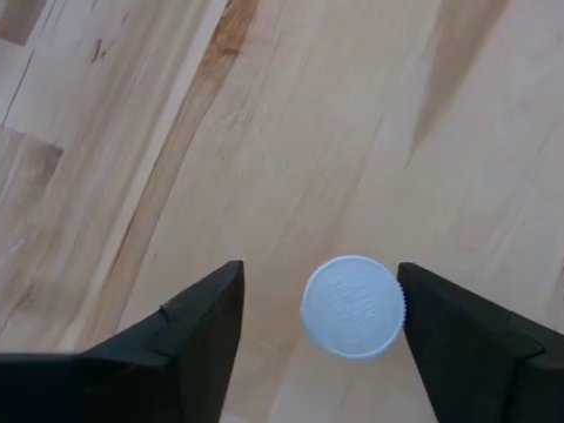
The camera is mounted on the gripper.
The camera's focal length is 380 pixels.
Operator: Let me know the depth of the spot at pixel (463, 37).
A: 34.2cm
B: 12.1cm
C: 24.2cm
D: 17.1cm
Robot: D
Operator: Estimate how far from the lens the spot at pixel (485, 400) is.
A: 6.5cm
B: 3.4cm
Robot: A
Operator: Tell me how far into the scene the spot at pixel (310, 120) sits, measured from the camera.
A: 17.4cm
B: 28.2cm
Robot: A
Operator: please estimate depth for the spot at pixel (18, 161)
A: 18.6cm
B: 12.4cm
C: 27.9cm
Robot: A
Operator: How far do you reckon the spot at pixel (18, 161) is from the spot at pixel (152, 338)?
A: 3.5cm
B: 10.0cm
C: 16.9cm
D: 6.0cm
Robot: C
